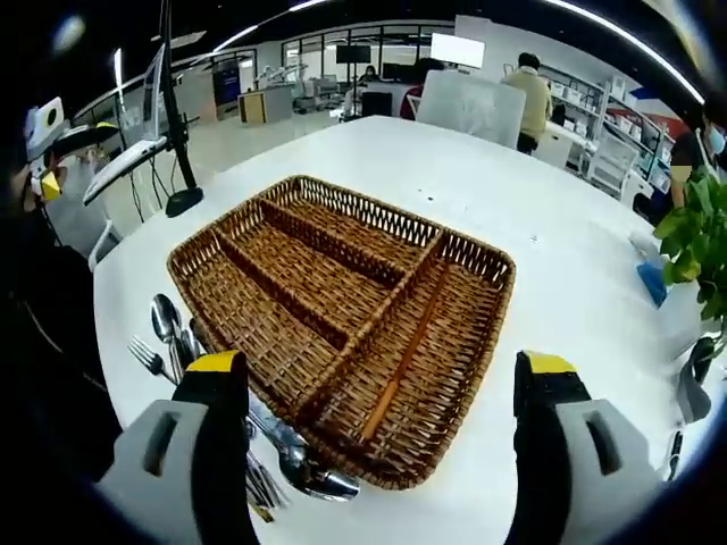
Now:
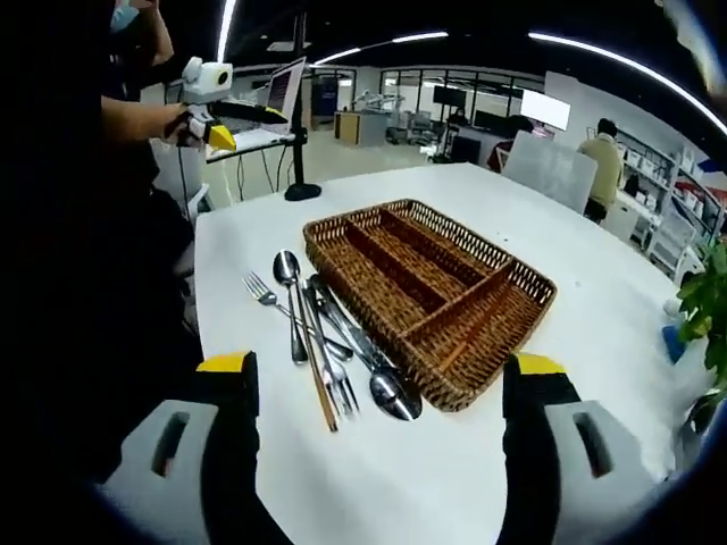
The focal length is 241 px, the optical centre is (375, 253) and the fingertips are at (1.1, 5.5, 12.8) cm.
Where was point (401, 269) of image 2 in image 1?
[282, 291]
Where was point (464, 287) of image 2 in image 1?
[380, 290]
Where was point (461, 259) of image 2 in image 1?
[368, 249]
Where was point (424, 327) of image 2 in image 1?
[332, 376]
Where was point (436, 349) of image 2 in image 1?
[357, 400]
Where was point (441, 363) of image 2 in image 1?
[368, 421]
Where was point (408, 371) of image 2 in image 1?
[319, 451]
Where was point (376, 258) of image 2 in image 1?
[254, 276]
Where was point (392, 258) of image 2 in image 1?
[267, 277]
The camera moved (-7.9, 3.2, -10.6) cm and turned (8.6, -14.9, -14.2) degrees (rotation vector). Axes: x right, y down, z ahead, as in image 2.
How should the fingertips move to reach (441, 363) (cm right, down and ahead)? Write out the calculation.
In image 1: (368, 421)
Lens distortion: too large to triangulate
Depth by eye ≈ 24.6 cm
Right of the camera ≈ 7.5 cm
Down from the camera ≈ 12.6 cm
Offset = (right, down, depth) - fingertips = (7.5, 12.6, 24.6) - (1.1, 5.5, 12.8) = (6.4, 7.1, 11.8) cm
Is that point where the fingertips would close? no
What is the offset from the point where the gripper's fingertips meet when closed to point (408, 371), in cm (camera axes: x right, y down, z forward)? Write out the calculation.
In image 1: (319, 451)
Lens distortion: too large to triangulate
Depth by eye ≈ 23.0 cm
Right of the camera ≈ 3.4 cm
Down from the camera ≈ 12.5 cm
Offset = (right, down, depth) - fingertips = (3.4, 12.5, 23.0) - (1.1, 5.5, 12.8) = (2.3, 7.0, 10.2) cm
Is that point where the fingertips would close? no
